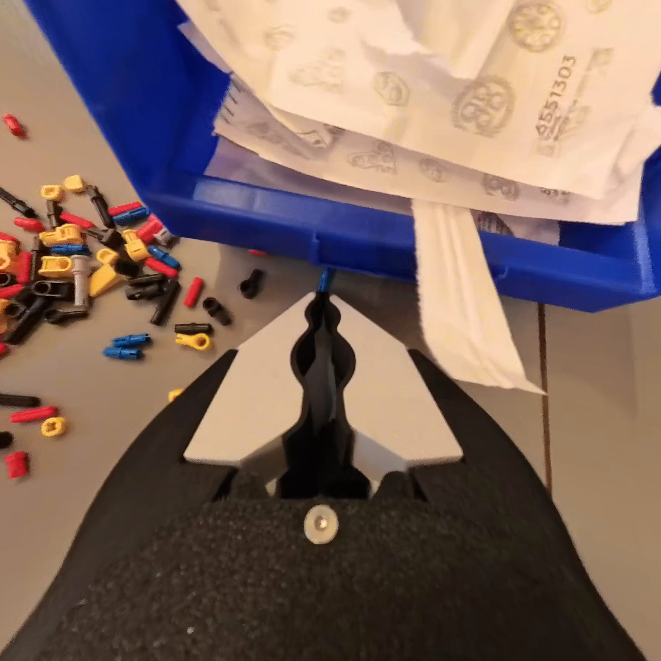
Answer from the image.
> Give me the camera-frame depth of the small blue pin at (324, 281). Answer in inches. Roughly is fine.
6 inches
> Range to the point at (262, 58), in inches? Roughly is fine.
4 inches
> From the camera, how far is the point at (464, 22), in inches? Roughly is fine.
3 inches
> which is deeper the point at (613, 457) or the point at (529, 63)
the point at (613, 457)
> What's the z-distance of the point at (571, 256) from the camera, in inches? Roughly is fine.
5 inches
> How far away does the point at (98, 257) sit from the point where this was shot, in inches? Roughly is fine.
6 inches
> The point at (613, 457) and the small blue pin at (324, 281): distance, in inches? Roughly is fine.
7 inches
